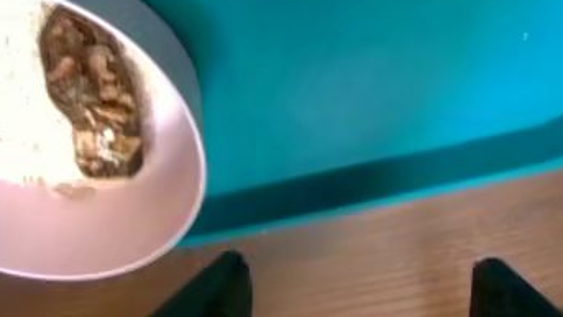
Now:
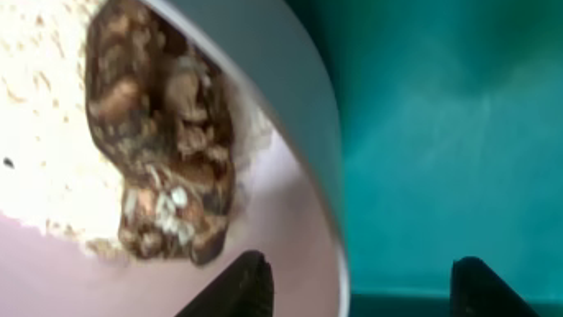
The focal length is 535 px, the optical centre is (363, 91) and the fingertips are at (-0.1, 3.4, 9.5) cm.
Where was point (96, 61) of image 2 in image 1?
[46, 51]
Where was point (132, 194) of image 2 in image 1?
[79, 136]
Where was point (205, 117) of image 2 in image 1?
[115, 78]
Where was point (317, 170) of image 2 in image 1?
[186, 97]
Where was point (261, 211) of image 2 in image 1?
[163, 143]
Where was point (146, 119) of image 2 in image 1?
[81, 75]
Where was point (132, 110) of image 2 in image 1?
[72, 72]
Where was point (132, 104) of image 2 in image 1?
[71, 69]
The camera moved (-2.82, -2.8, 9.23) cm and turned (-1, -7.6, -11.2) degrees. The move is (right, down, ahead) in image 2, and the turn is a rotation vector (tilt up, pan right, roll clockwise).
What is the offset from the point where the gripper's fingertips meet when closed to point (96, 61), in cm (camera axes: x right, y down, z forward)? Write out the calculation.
Match in image 1: (46, 51)
Lens distortion: small
Corrected for the turn = (46, 51) rotated by (1, 7.6, 11.2) degrees = (148, -6)
Shift in y = -6 − 61 = -67 px
Pixels from centre = -6 − 91 = -97 px
Depth = (focal length × move down − pixels from centre × move ahead) / shift = (535 × (-2.8) − (-97) × 9.23) / (-67) = (-1498 − (-895.31)) / (-67) = -602.69 / (-67) = 9.0 cm
Right of the camera = (x − centre x) × depth / focal length = (96 − 363) × 9.0 / 535 = -4.5 cm
Down from the camera = (y − centre y) × depth / focal length = (61 − 91) × 9.0 / 535 = -0.5 cm
From the fingertips = (right, down, depth) − fingertips = (-4.5, -0.5, 9.0) − (-0.1, 3.4, 9.5) = (-4.4, -3.9, -0.5) cm
Is that point where the fingertips would close? no
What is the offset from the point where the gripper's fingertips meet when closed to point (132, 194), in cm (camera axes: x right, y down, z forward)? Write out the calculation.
Match in image 1: (79, 136)
Lens distortion: small
Corrected for the turn = (79, 136) rotated by (1, 7.6, 11.2) degrees = (162, 78)
Shift in y = 78 − 194 = -116 px
Pixels from centre = 78 − 91 = -13 px
Depth = (focal length × move down − pixels from centre × move ahead) / shift = (535 × (-2.8) − (-13) × 9.23) / (-116) = (-1498 − (-119.99)) / (-116) = -1378.01 / (-116) = 11.9 cm
Right of the camera = (x − centre x) × depth / focal length = (132 − 363) × 11.9 / 535 = -5.1 cm
Down from the camera = (y − centre y) × depth / focal length = (194 − 91) × 11.9 / 535 = 2.3 cm
From the fingertips = (right, down, depth) − fingertips = (-5.1, 2.3, 11.9) − (-0.1, 3.4, 9.5) = (-5.0, -1.1, 2.4) cm
Is that point where the fingertips would close? no
